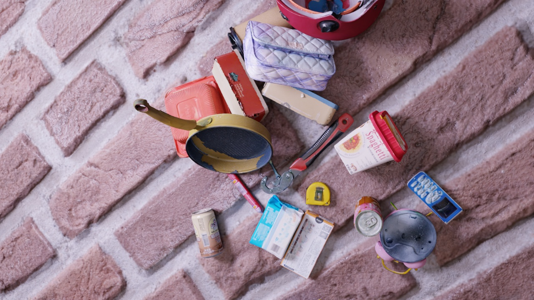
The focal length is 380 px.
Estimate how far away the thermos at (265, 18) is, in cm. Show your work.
Edge pixels: (231, 46), (281, 15)
Actual span across the view ≈ 13.6 cm
Span in the image = √((281 − 231)² + (46 − 15)²) = 59 px
Distance = focal length × actual span ÷ span in the image = 380 × 13.6 ÷ 59 = 87.6 cm
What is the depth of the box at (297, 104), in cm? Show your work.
Edge pixels: (265, 82), (332, 117)
Actual span across the view ≈ 17.2 cm
Span in the image = √((332 − 265)² + (117 − 82)²) = 76 px
Distance = focal length × actual span ÷ span in the image = 380 × 17.2 ÷ 76 = 86.0 cm
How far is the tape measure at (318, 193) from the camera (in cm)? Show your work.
Edge pixels: (306, 193), (330, 193)
Actual span across the view ≈ 5.8 cm
Span in the image = 330 − 306 = 24 px
Distance = focal length × actual span ÷ span in the image = 380 × 5.8 ÷ 24 = 91.8 cm
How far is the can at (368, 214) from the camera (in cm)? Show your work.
Edge pixels: (368, 196), (368, 236)
Actual span across the view ≈ 8.8 cm
Span in the image = 236 − 196 = 40 px
Distance = focal length × actual span ÷ span in the image = 380 × 8.8 ÷ 40 = 83.6 cm
